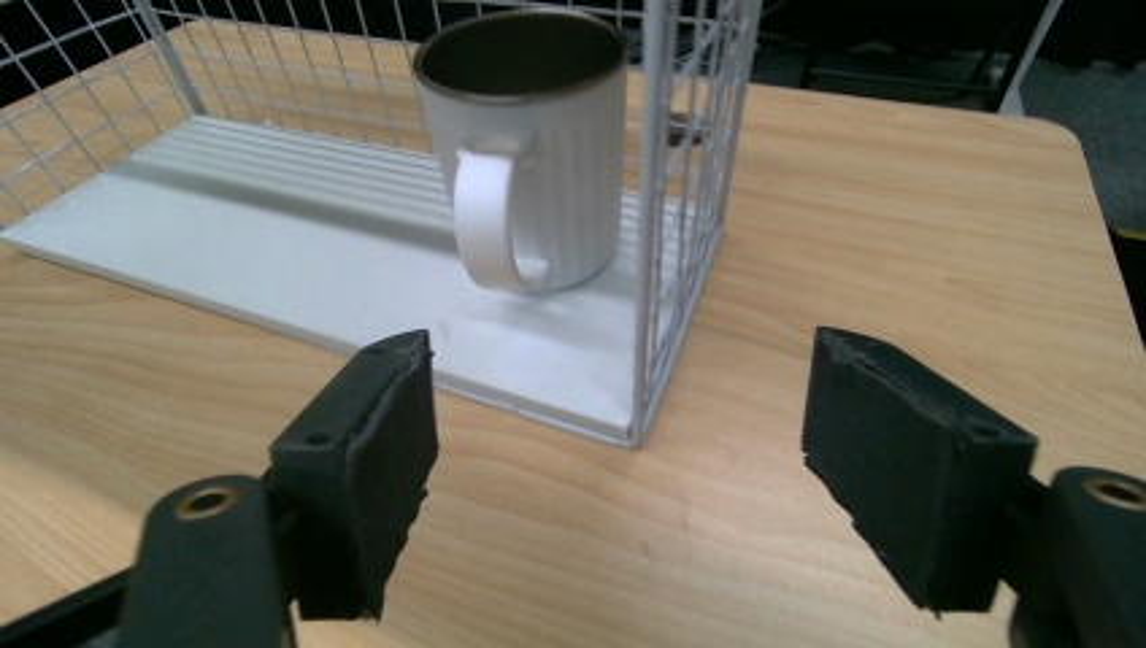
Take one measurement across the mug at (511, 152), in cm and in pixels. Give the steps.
Physical size: about 7.7 cm
Edges: (436, 152), (623, 152)
Apparent size = 623 - 436 = 187 px
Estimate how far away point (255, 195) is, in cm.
35.7
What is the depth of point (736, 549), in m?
0.212
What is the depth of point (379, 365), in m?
0.086
